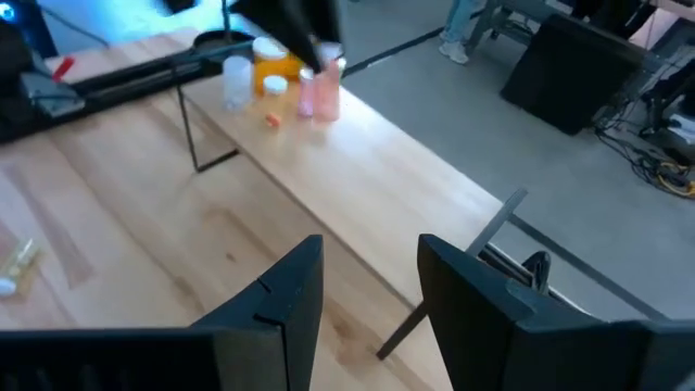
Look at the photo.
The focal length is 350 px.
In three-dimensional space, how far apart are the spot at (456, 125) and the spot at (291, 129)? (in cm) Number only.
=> 199.0
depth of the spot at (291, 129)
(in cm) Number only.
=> 44.5
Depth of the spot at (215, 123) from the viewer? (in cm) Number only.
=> 42.9
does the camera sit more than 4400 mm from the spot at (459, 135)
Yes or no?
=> No
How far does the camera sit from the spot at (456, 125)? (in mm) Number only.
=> 2246
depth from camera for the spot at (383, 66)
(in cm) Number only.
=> 253.7
